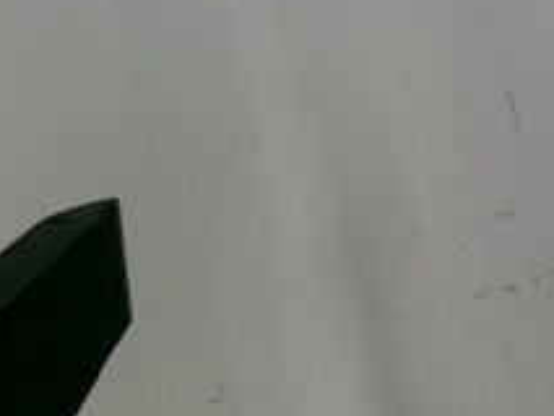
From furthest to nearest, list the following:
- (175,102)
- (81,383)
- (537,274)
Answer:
1. (175,102)
2. (537,274)
3. (81,383)

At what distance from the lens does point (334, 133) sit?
21.9 cm

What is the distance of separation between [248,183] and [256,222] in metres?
0.016

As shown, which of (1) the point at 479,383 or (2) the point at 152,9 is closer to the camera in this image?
(1) the point at 479,383

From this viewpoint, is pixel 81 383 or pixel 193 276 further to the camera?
pixel 193 276

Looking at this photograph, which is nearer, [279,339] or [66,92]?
[279,339]

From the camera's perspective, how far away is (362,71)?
0.219m

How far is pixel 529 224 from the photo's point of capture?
8.09 inches

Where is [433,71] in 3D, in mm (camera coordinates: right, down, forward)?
(61, -53, 215)

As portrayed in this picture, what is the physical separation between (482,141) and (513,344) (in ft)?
0.251

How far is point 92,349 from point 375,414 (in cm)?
14.8

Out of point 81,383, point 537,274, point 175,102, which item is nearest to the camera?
point 81,383

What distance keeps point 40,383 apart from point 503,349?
0.574 ft

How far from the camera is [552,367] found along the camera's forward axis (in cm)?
20.1

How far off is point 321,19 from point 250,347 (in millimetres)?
131

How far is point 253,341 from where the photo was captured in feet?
0.716

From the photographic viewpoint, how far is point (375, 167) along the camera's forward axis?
8.49 inches

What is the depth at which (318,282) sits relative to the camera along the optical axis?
216 millimetres

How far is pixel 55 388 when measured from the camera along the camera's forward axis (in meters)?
0.078

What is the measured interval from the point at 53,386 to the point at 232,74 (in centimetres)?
16.9

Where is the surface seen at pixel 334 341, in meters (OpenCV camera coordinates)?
(0.022, 0.050, 0.213)

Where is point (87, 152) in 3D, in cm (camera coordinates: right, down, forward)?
(-7.6, -2.3, 23.4)

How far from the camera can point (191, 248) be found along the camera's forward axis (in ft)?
0.736
